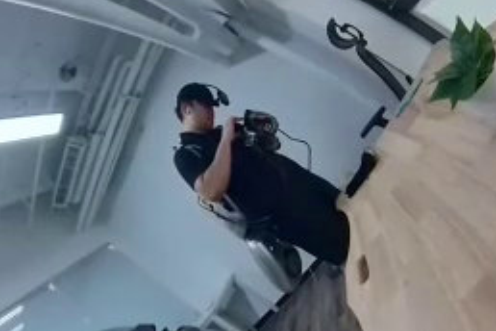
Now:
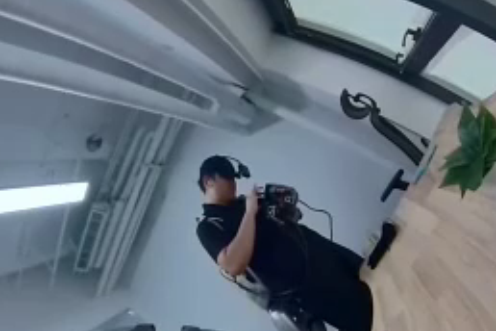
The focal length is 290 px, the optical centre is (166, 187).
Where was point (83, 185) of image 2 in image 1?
[58, 117]
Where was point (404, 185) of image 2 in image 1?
[385, 122]
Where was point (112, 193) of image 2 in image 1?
[88, 126]
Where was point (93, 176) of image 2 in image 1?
[68, 108]
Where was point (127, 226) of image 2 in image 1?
[105, 160]
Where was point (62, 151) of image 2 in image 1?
[34, 81]
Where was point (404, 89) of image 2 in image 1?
[393, 25]
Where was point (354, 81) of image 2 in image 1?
[342, 12]
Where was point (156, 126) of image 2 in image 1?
[134, 54]
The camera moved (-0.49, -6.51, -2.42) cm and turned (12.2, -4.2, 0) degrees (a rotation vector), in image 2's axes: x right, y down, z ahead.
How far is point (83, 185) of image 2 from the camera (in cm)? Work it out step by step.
Match in image 1: (58, 117)
Lens distortion: small
With the camera's turn undone = (58, 117) rotated by (-12.2, 4.2, 0) degrees = (84, 181)
Shift in y = 181 − 185 = -4 px, too small to triangulate
Depth by eye ≈ 271.3 cm
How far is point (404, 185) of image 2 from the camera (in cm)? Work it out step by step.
Match in image 1: (385, 122)
Lens distortion: too large to triangulate
Depth by eye ≈ 157.7 cm
